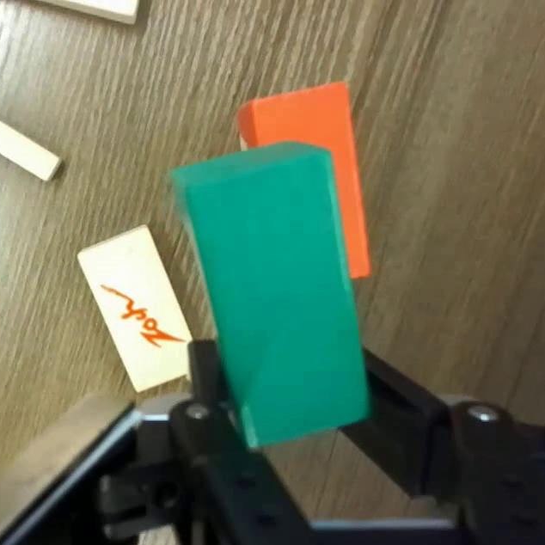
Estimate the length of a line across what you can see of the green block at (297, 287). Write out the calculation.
True size: about 3.0 cm
Edge pixels: (211, 309), (348, 275)
Size in pixels = sqrt((348 - 211)^2 + (309 - 275)^2) = 141 px
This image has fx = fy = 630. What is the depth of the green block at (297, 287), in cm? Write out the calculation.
Depth = focal length * true size / size in pixels = 630 * 3.0 / 141 = 13.4 cm
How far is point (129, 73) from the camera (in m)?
0.237
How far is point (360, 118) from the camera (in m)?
0.245
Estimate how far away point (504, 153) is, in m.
0.250
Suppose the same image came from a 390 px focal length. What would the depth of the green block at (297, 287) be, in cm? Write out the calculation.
Depth = focal length * true size / size in pixels = 390 * 3.0 / 141 = 8.3 cm
